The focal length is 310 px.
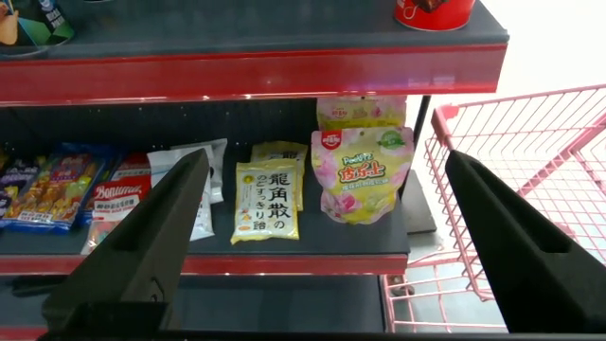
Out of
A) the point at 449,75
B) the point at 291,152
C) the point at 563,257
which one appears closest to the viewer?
the point at 563,257

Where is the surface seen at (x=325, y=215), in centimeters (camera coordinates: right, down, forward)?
(4.9, 9.4, 65.8)

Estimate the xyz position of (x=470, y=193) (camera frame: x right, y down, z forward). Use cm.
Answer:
(5.8, 0.8, 10.8)

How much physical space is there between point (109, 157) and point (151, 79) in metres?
0.543

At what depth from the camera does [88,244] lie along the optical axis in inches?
23.92

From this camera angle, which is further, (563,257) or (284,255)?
(284,255)

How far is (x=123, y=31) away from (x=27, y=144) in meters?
0.695

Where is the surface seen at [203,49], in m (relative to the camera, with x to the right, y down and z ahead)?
(-0.088, -0.107, 0.277)

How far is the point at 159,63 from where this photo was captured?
277 mm

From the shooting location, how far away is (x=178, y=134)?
73.8 centimetres

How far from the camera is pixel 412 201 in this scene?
47.44 inches

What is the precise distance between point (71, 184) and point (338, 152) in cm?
58.2

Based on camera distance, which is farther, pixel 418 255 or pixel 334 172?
pixel 418 255

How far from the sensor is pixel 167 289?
0.087 metres

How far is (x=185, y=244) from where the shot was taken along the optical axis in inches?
3.88

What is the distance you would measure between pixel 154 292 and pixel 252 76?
0.232 m

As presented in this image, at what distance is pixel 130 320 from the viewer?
60 millimetres

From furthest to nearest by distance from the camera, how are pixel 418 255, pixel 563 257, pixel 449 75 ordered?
pixel 418 255 → pixel 449 75 → pixel 563 257

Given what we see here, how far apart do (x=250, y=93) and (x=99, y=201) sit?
52.7 centimetres

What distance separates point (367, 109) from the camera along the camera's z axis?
58.8cm

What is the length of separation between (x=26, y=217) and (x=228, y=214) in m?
0.406

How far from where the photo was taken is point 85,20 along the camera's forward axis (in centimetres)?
32.6
